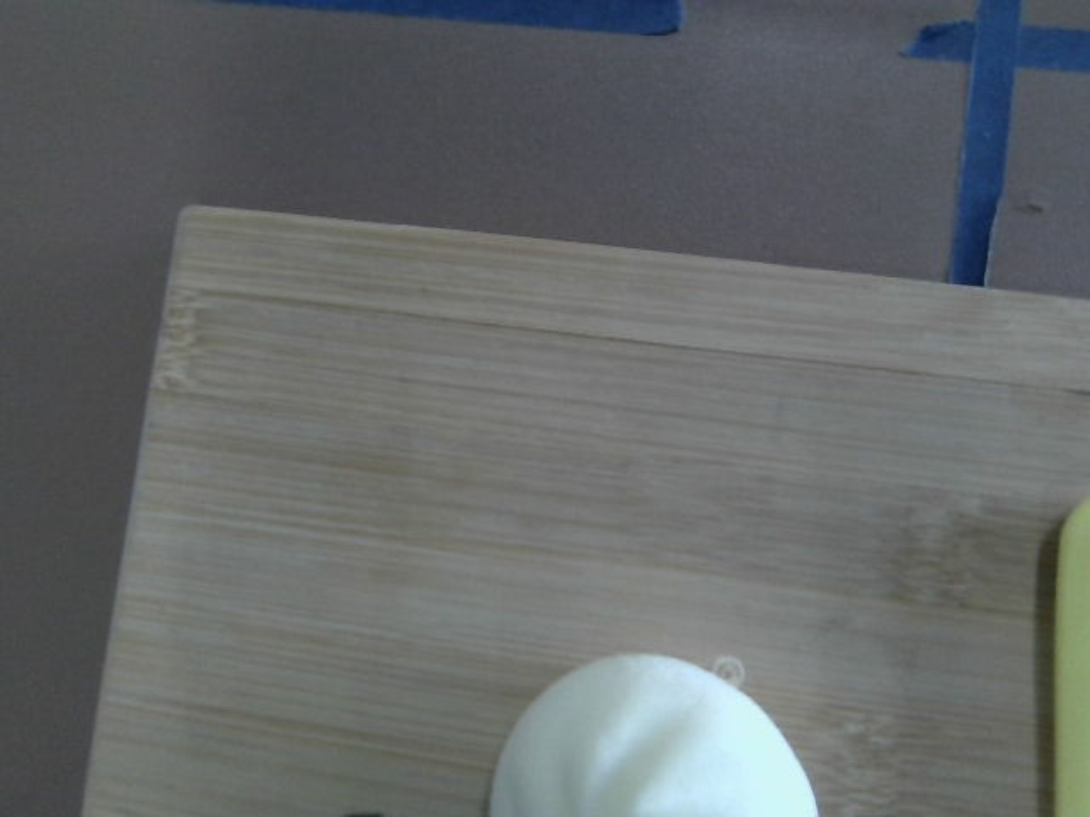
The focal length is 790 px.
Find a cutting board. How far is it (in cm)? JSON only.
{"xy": [455, 467], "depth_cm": 16.8}
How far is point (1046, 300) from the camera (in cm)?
16.0
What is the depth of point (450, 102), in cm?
18.8
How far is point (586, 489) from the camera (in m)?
0.17
